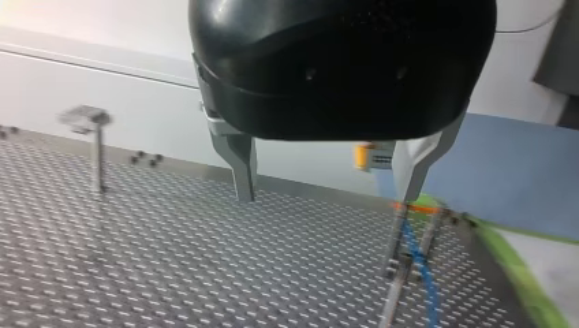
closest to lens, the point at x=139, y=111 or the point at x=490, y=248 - The point at x=490, y=248
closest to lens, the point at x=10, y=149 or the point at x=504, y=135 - The point at x=10, y=149
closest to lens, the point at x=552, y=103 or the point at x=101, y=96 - The point at x=101, y=96
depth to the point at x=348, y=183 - 120.3 centimeters
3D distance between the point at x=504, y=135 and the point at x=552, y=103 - 40.9 centimeters
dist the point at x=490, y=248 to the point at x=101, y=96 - 101.7 centimeters
